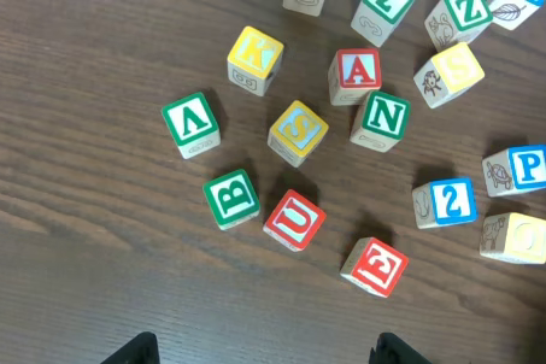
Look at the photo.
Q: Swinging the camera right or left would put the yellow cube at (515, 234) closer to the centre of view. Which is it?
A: right
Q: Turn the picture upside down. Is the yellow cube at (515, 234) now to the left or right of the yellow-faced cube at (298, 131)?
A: left
